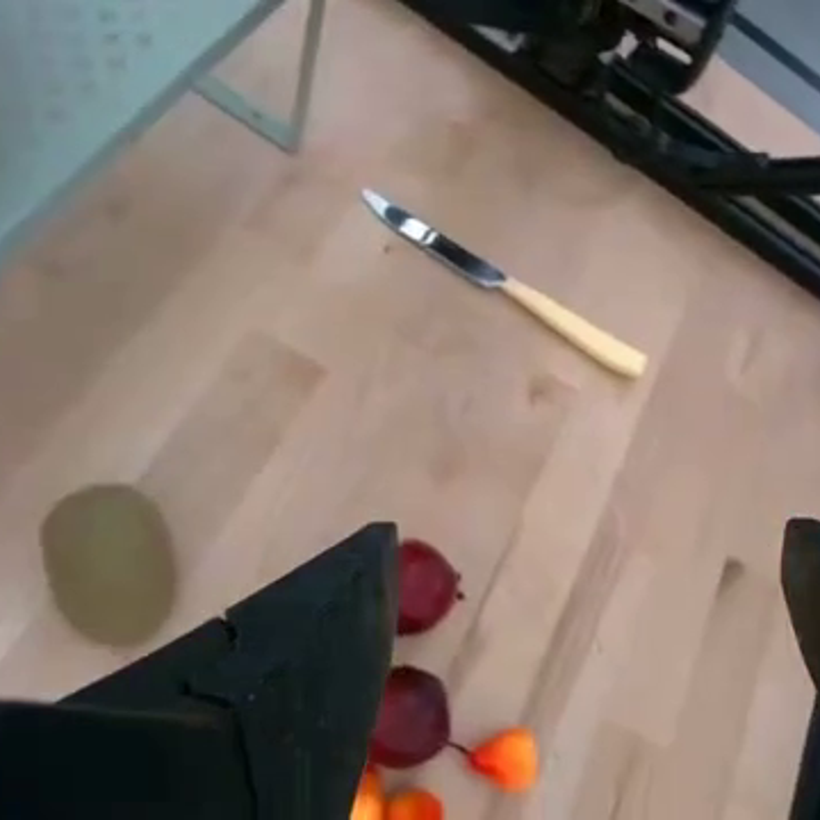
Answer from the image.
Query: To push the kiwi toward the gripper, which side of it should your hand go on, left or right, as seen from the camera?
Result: left
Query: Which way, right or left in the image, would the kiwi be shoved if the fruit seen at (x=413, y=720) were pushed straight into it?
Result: left
